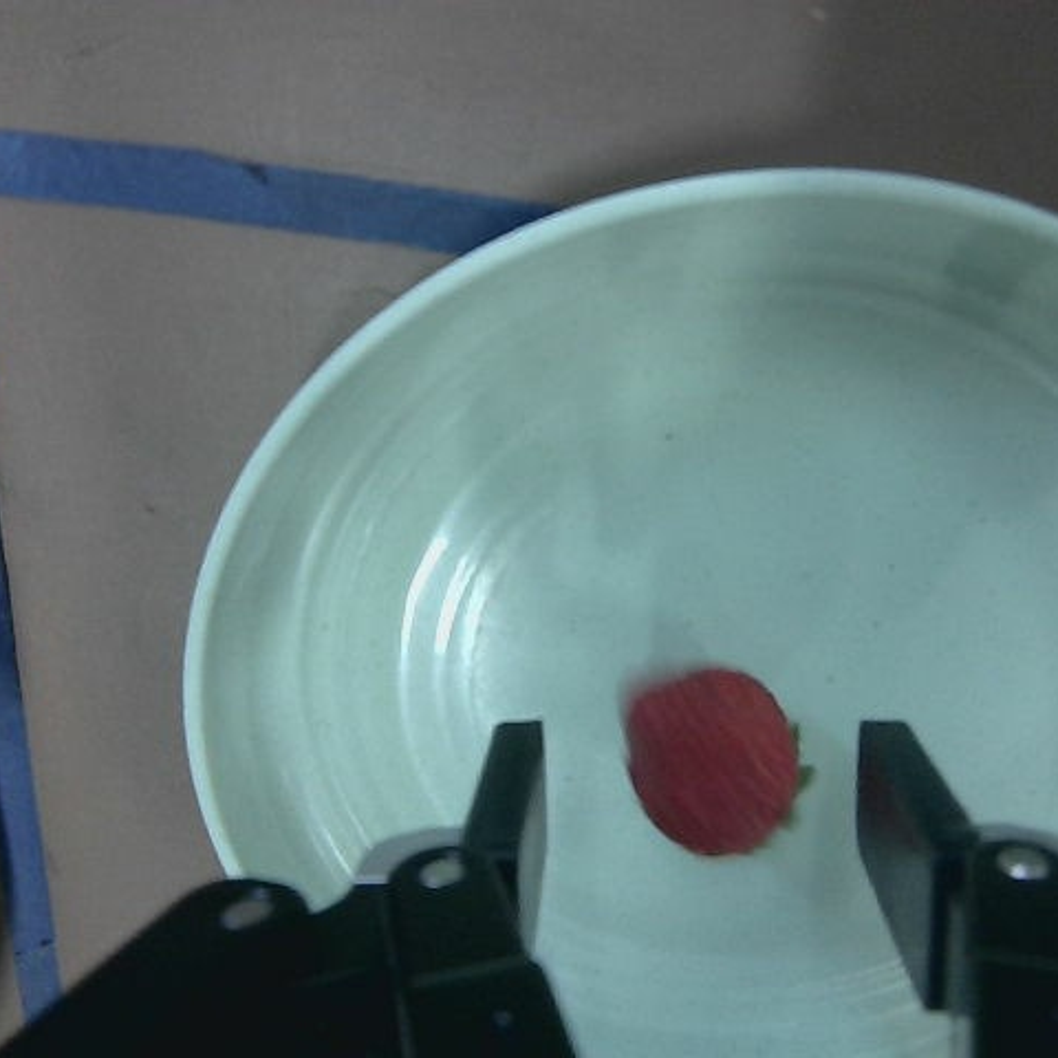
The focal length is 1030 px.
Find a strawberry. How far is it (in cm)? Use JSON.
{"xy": [713, 743], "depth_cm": 19.4}
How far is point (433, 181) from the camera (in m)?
0.163
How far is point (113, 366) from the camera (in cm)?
17.5
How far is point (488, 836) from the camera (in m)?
0.120
